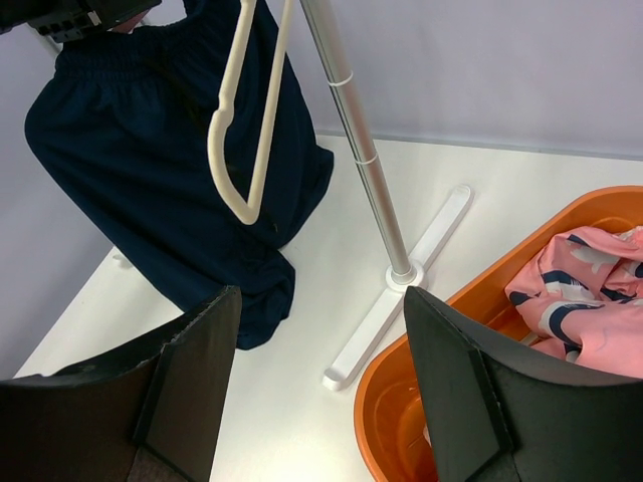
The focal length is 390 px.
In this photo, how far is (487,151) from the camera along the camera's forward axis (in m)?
0.675

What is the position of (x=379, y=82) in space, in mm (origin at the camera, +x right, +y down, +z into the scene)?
(95, -287, 691)

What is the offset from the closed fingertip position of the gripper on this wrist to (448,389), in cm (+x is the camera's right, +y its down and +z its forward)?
(3.3, 1.7, -5.0)

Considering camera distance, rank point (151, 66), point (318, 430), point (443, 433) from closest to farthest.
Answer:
point (443, 433) < point (151, 66) < point (318, 430)

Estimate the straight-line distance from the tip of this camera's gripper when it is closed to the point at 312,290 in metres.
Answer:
0.469

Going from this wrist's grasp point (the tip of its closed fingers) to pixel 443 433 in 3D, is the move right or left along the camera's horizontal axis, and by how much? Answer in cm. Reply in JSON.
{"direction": "right", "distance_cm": 3.3}

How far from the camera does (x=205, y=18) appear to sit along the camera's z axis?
1.370 feet

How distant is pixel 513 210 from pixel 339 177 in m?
0.307

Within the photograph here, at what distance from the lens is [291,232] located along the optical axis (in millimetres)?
682

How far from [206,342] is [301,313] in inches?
19.50

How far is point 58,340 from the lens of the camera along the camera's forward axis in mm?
705

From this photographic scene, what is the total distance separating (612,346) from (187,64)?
1.512 feet

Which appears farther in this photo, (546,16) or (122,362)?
(546,16)

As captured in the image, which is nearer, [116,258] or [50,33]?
[50,33]

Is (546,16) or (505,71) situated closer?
(546,16)

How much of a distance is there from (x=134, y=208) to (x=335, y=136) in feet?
1.650

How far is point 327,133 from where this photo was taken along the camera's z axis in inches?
32.40

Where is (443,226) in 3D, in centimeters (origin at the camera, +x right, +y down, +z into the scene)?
(17.8, -2.9, 59.3)

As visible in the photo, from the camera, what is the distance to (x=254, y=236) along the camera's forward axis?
0.593 m

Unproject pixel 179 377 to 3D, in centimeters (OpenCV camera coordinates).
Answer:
(-3.3, 3.0, 8.9)

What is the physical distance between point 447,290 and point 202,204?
13.75 inches

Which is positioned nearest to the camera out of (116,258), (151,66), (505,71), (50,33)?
(50,33)

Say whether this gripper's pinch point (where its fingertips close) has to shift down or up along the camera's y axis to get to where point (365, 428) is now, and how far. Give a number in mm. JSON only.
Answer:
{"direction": "down", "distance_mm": 135}

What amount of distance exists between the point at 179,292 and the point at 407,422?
31.5 centimetres

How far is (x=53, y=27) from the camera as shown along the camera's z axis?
31.6 centimetres

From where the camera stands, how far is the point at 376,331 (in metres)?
0.529

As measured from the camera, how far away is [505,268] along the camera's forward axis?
0.385 m
